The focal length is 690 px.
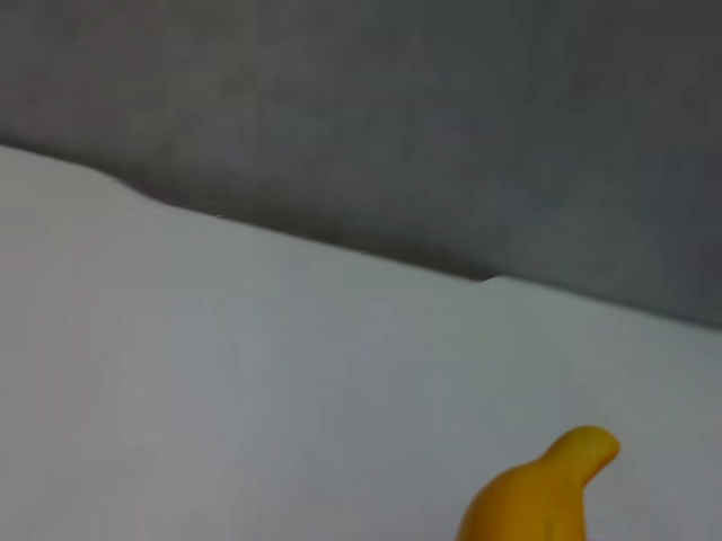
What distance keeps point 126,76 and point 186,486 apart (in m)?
0.30

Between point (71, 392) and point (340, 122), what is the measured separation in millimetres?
305

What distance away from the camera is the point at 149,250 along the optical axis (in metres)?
0.47

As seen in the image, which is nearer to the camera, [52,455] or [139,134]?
[52,455]

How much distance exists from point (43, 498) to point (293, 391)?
0.515ft

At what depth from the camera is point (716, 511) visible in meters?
0.53

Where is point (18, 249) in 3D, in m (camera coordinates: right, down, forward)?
(-0.200, -0.014, 0.415)

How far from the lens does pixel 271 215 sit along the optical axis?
611 millimetres

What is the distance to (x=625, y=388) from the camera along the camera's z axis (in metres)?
0.62

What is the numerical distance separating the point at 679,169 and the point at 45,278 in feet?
1.92

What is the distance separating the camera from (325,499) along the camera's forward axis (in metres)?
0.37

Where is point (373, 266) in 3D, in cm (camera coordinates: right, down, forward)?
(1.7, -0.6, 58.4)

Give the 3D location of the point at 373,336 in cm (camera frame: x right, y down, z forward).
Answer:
(1.5, 4.7, 50.6)

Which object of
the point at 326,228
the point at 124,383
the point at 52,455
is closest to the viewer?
the point at 52,455

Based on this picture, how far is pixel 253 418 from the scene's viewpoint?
0.39 meters

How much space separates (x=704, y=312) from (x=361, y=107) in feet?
1.83

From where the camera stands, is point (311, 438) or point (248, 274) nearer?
point (311, 438)

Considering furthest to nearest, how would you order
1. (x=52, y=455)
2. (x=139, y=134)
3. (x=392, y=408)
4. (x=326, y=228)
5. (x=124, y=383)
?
(x=326, y=228), (x=139, y=134), (x=392, y=408), (x=124, y=383), (x=52, y=455)

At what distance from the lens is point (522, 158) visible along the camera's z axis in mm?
633

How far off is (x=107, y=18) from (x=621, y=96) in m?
0.42

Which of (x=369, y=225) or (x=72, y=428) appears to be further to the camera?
(x=369, y=225)

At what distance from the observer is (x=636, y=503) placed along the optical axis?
1.618 feet

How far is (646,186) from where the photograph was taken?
692mm
